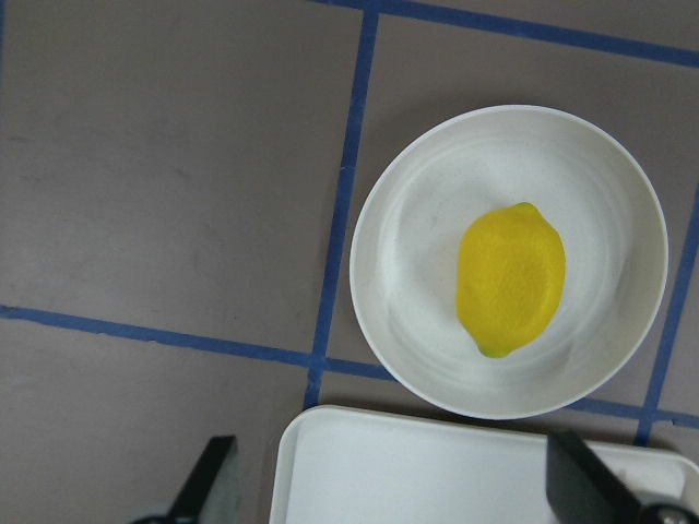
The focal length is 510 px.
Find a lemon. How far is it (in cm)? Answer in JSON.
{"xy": [510, 280], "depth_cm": 28.2}
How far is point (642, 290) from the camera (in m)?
0.326
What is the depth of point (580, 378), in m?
0.338
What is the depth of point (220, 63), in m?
0.324
